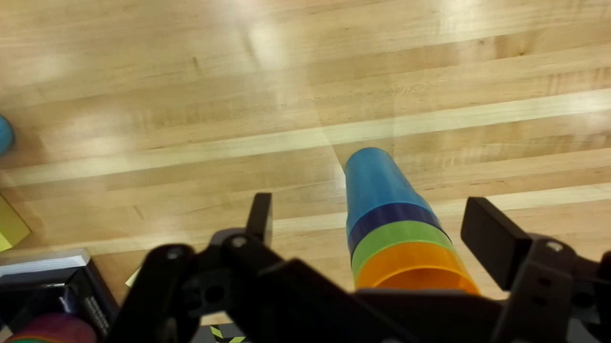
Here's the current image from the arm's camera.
<question>From where this photo was taken, how far away is the orange cup at (x=416, y=259)? [inches] Number only.</question>
<answer>9.7</answer>
<question>How far off is the surface at (x=210, y=64) from whoever took this picture? [inches] Number only.</question>
<answer>15.9</answer>
<question>how far away is the surface at (x=141, y=172) from the camera in this shot
[inches] Number only.</question>
<answer>18.5</answer>
<question>Kindly provide the distance between the orange cup at (x=416, y=259) and the surface at (x=71, y=32). [inches] Number only.</question>
<answer>16.8</answer>
<question>What's the depth to the surface at (x=583, y=100)? [inches] Number only.</question>
<answer>16.4</answer>
